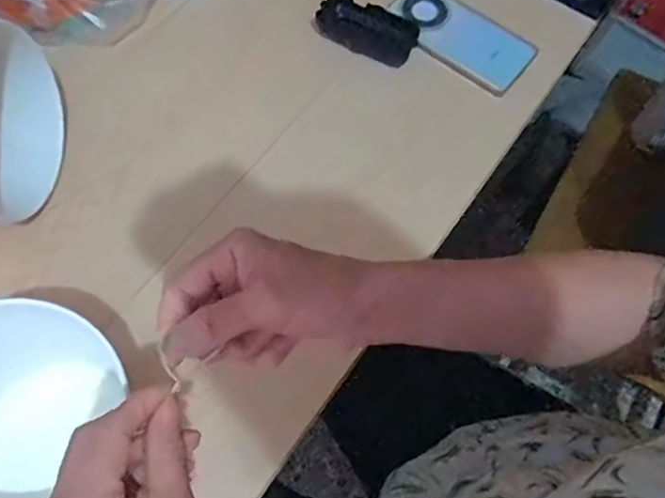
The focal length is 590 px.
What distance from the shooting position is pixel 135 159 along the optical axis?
0.579 m

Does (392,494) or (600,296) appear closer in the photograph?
(600,296)

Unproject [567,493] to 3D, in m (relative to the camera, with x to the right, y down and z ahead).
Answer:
(0.118, 0.123, 0.304)

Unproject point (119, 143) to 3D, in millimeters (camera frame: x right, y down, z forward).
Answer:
(-212, -106, 584)

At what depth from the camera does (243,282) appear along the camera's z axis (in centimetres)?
34.5

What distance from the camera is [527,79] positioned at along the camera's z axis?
63.6 centimetres

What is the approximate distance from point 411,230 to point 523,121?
16.9cm

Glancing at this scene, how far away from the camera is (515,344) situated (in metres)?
0.395

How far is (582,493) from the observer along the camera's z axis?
0.971 ft

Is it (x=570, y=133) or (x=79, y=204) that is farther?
(x=570, y=133)

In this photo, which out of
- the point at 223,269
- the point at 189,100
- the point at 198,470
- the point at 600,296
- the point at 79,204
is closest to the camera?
the point at 223,269

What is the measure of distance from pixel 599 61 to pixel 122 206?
3.531 ft

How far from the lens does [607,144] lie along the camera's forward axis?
2.676 feet

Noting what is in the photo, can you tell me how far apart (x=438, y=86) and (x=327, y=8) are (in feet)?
0.482

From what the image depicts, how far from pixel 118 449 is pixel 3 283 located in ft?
0.956

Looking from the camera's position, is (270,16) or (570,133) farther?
(570,133)

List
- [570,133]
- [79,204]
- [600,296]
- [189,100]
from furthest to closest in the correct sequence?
[570,133] > [189,100] > [79,204] > [600,296]

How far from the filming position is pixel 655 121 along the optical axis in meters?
0.776

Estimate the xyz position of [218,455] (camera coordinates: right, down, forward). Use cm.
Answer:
(-9.7, 17.5, 49.9)

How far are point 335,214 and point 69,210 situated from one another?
0.256 meters

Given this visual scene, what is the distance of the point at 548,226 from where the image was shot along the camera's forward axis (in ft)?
2.994

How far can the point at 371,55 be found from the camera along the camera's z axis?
0.644 metres

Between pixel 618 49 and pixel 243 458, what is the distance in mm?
1118
